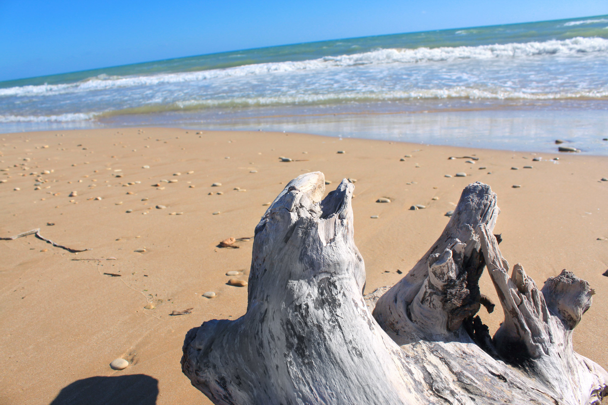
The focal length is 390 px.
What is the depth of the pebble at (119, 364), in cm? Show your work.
Edges: (109, 364), (128, 364)
True span: about 11.2 cm
Apparent span = 128 - 109 = 19 px
Distance from the camera = focal length * true span / apparent span = 390 * 11.2 / 19 = 229.9 cm
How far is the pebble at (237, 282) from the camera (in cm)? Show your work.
Edges: (227, 281), (247, 284)
True span: about 15.5 cm
Apparent span = sqrt((247 - 227)^2 + (284 - 281)^2) = 20 px
Distance from the camera = focal length * true span / apparent span = 390 * 15.5 / 20 = 302.2 cm
